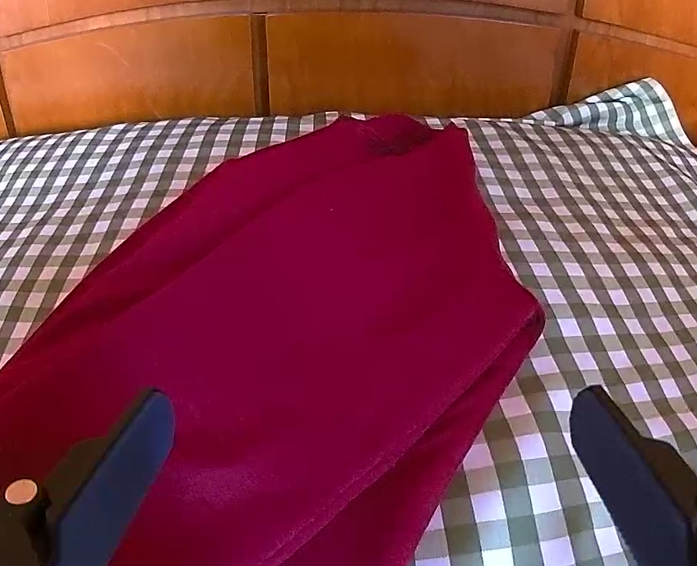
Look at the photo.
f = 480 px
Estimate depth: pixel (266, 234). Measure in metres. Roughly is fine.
0.32 metres.
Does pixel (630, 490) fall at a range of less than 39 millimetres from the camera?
No.
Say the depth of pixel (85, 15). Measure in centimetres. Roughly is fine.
50 centimetres.
